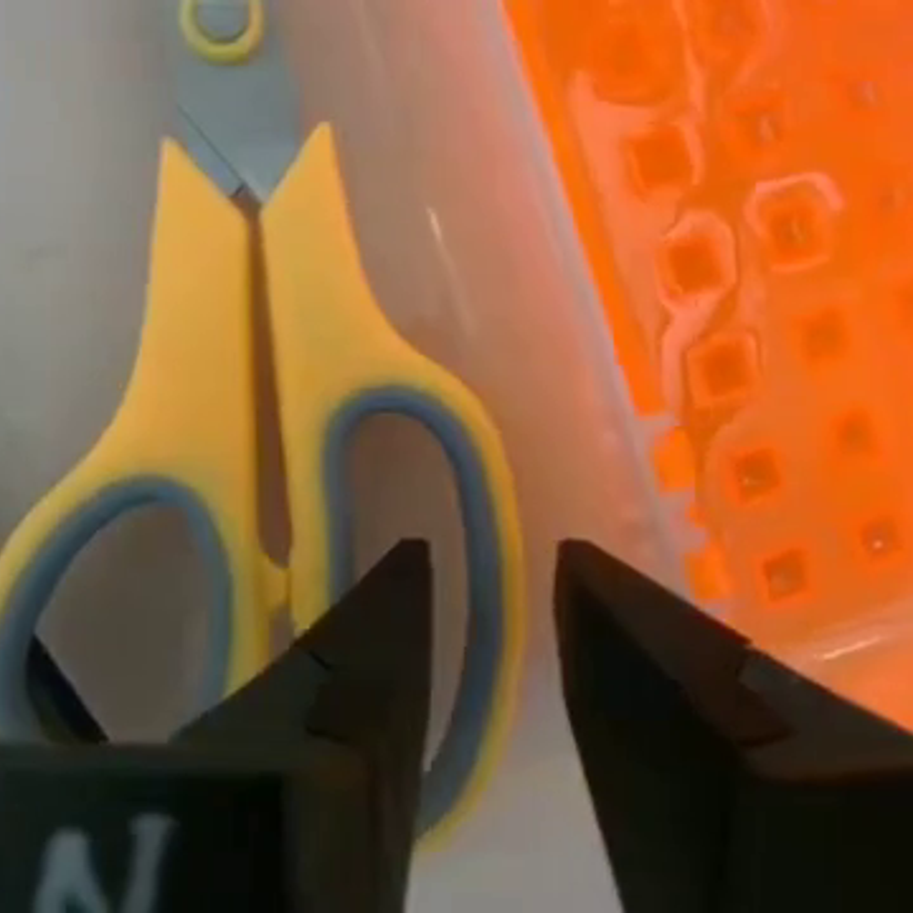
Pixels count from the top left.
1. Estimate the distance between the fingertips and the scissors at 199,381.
Approx. 4.6 cm.
